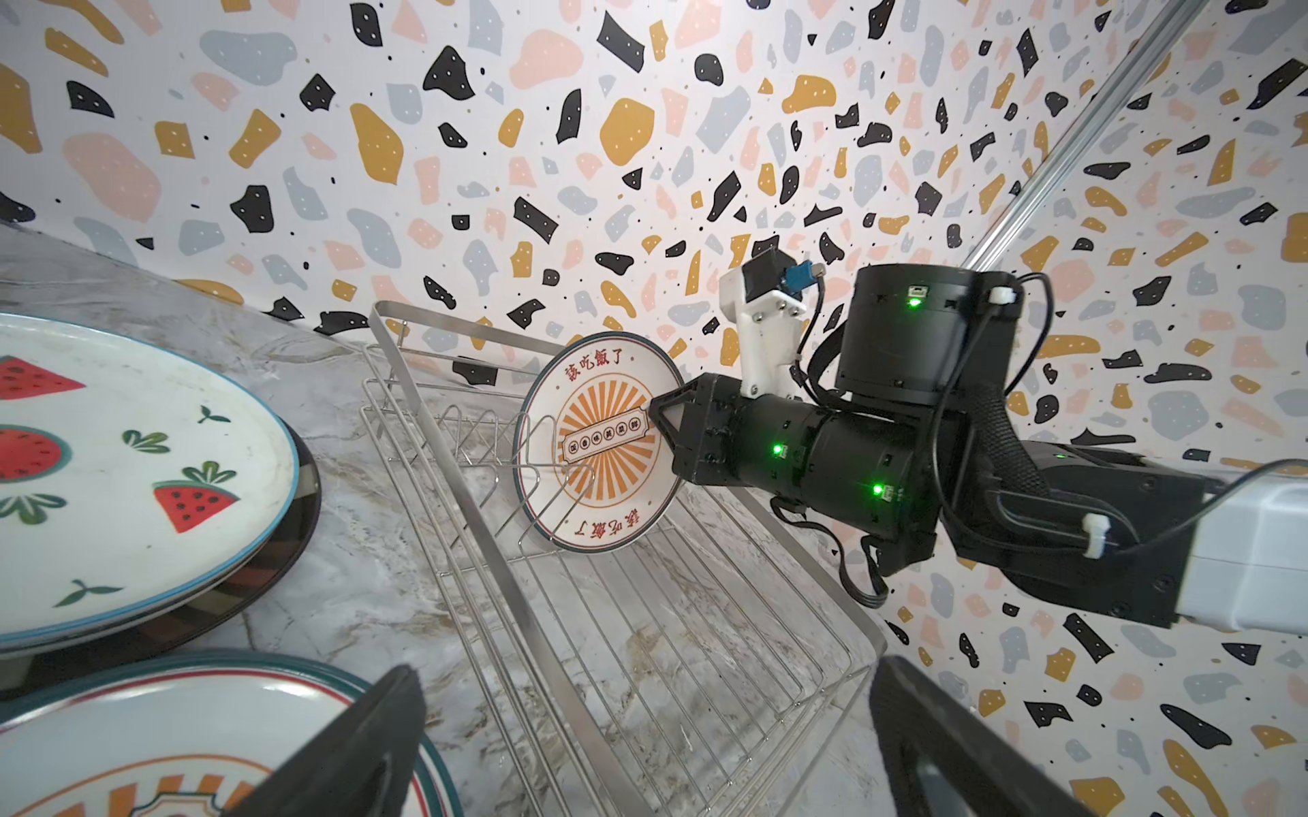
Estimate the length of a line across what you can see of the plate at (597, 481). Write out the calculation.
Real size ≈ 18.1 cm
Opposite edges: (593, 551), (601, 333)
Size in the image = √((601 - 593)² + (551 - 333)²) = 218 px
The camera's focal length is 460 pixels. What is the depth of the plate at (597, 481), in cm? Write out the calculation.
Depth = focal length · real size / size in the image = 460 · 18.1 / 218 = 38.2 cm
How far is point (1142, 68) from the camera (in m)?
0.673
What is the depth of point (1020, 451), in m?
0.196
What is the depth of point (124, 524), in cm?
22.2
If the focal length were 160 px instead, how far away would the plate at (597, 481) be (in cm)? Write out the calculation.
Depth = focal length · real size / size in the image = 160 · 18.1 / 218 = 13.3 cm
